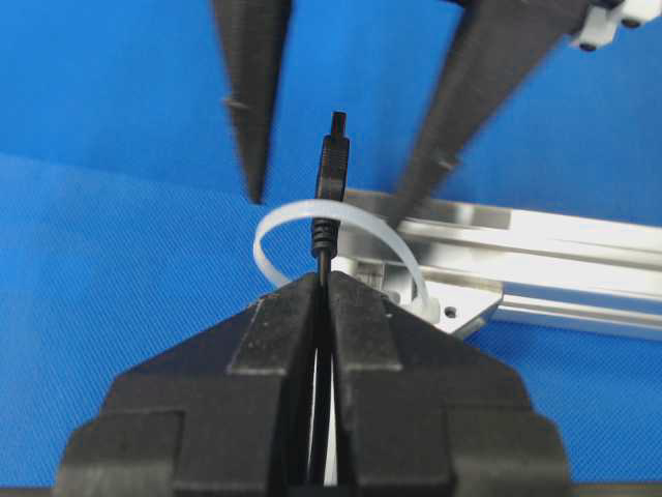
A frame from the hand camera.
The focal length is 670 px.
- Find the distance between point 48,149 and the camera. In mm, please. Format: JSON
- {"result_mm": 265}
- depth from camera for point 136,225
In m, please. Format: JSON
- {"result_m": 0.248}
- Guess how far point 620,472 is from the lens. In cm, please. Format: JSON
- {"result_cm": 20.8}
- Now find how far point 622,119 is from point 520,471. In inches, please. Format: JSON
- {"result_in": 10.2}
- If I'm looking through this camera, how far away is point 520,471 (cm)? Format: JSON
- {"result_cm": 7.0}
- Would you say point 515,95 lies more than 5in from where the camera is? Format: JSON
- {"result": true}
